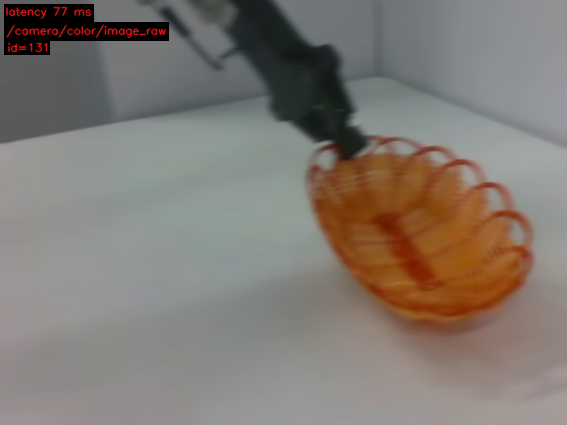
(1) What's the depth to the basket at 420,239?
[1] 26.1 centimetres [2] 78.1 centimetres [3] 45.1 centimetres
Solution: 3
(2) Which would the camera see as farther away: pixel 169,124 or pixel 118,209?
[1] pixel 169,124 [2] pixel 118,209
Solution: 1
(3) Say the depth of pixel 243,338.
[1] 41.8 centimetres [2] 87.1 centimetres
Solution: 1
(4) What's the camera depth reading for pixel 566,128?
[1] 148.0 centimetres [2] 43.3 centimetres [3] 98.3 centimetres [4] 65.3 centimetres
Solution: 4
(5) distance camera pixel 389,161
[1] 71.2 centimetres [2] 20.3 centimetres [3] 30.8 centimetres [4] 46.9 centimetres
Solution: 4
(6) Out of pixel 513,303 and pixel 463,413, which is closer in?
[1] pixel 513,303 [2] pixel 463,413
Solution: 2
